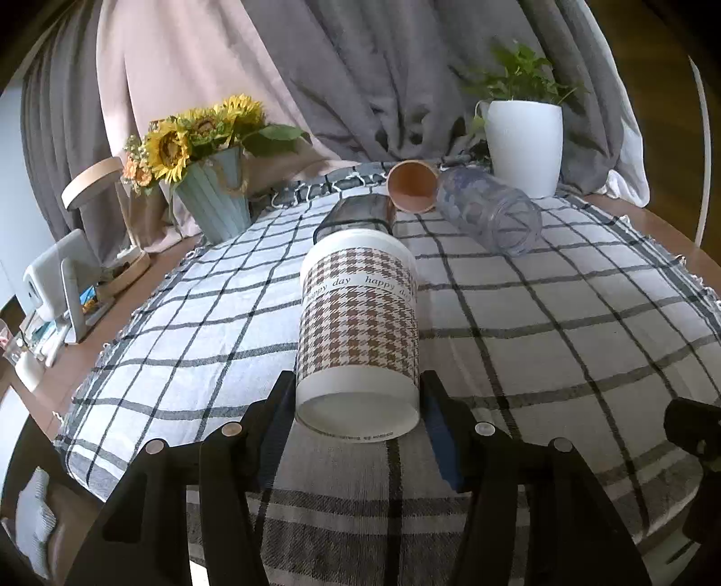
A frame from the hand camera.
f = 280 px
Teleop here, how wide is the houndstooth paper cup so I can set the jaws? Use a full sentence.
To fit around the houndstooth paper cup, the fingers should spread 5.0cm.
